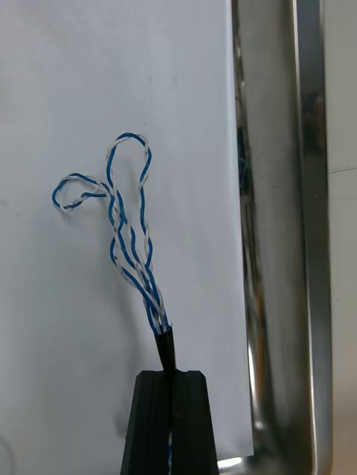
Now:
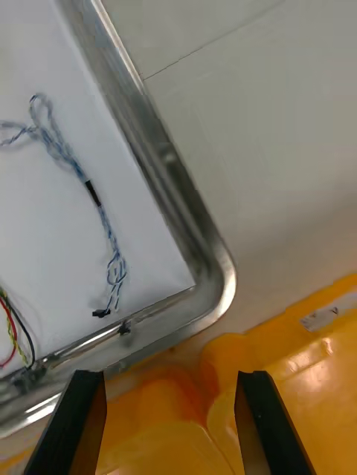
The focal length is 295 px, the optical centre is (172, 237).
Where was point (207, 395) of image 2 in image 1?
out of view
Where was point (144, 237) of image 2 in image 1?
[213, 382]
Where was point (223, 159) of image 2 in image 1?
[340, 306]
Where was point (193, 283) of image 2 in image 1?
[251, 453]
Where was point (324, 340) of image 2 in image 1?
out of view
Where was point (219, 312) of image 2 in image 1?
out of view
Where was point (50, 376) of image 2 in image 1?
out of view
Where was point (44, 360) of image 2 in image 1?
out of view
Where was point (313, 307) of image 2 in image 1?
out of view
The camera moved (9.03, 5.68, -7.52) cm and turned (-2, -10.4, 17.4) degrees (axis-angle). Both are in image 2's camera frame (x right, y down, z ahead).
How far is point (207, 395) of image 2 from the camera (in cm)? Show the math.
Match in image 1: out of view, so can't triangulate
Depth: about 20.8 cm
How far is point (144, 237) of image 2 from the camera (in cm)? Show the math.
Match in image 1: (213, 382)
Lens distortion: small
With the camera's turn undone = (213, 382) rotated by (2, 10.4, -17.4) degrees = (310, 349)
Parallax in x = 310 - 144 = 166 px
Pixels from centre = 310 - 172 = 138 px
Depth = (focal length * move right - pixels from centre * move ahead) / parallax = (295 * 9.03 - 138 * (-7.52)) / 166 = (2663.85 - (-1037.76)) / 166 = 3701.61 / 166 = 22.3 cm
